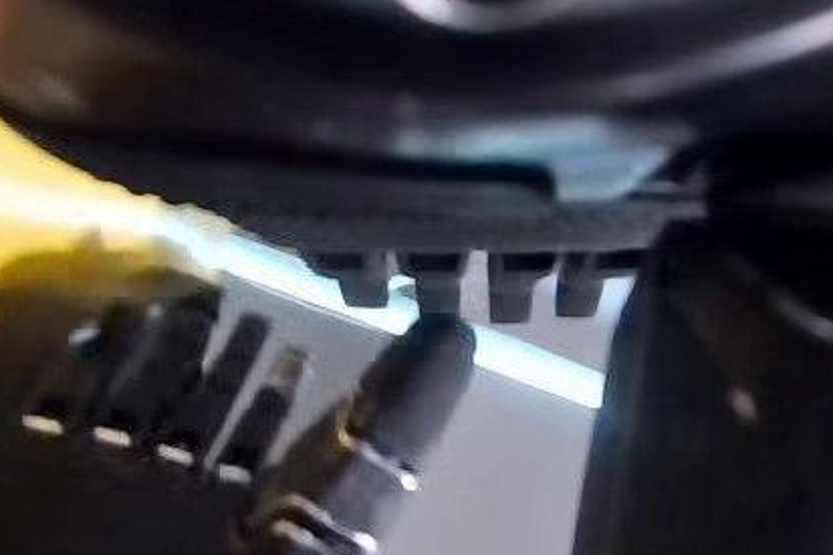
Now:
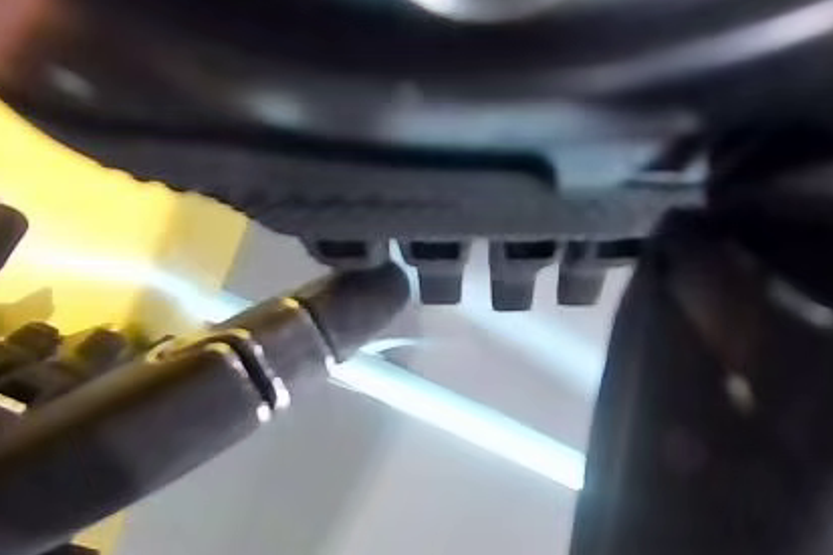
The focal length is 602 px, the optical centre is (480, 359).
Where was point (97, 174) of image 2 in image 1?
hidden
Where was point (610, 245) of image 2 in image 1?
on the gripper
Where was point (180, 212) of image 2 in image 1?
hidden
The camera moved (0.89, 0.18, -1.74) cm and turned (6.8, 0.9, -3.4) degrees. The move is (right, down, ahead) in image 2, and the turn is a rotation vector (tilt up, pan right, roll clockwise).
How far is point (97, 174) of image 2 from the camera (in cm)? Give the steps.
Match in image 1: hidden, so can't triangulate
Estimated depth ≈ 27.9 cm
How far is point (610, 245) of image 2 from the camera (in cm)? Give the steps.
Match in image 1: it moves with the camera, so can't triangulate
Estimated depth ≈ 9.8 cm
